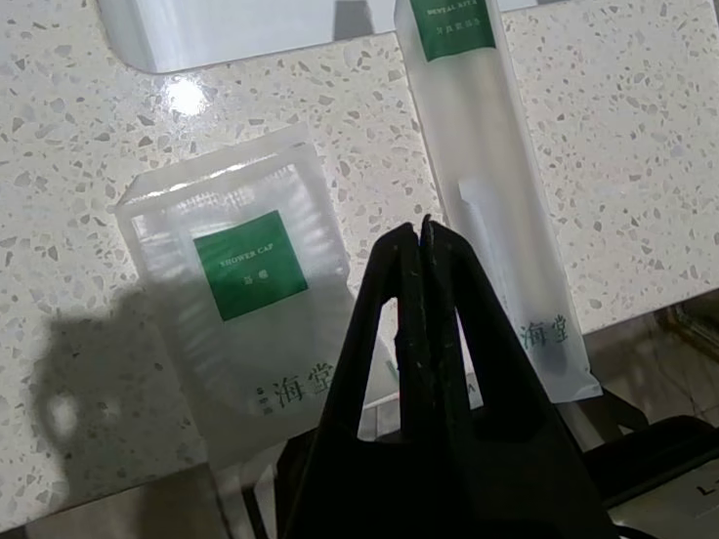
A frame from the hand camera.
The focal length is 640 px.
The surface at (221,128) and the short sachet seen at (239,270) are 5 cm apart.
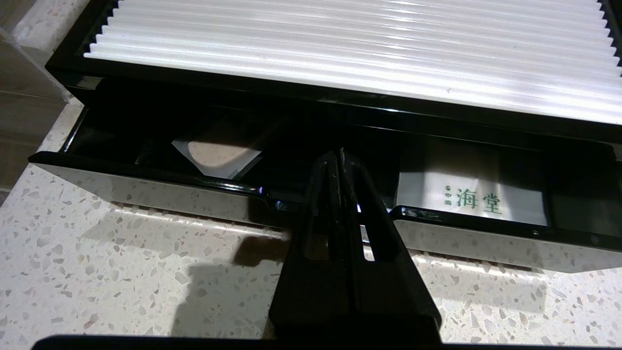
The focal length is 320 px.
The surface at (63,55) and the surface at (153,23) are 3 cm apart.
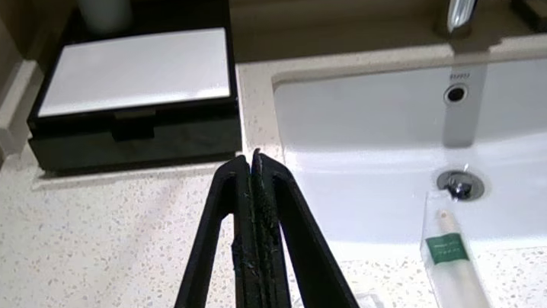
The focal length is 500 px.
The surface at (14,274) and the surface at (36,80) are 27 cm apart.
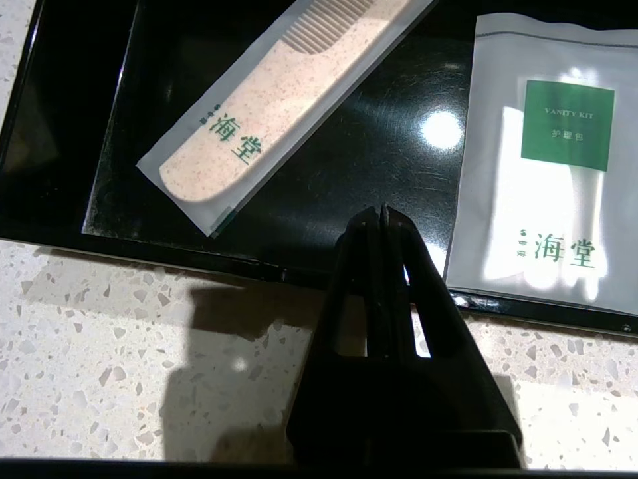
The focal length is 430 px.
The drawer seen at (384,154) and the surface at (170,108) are 8 cm apart.
